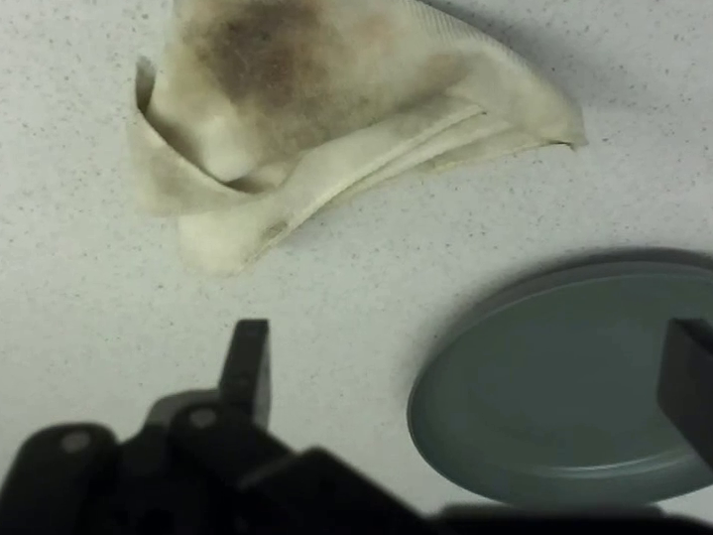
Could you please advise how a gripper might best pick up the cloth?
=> Gently pinch a raised fold.
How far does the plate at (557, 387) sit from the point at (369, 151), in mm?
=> 234 mm.
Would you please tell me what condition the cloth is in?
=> The cloth is crumpled and has a dark brown stain on it.
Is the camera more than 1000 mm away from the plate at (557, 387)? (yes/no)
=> No.
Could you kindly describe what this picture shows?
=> A stained, crumpled cream cloth and a grey-green oval dish lie on a speckled white surface, with the dark fingers of a gripper in the foreground.
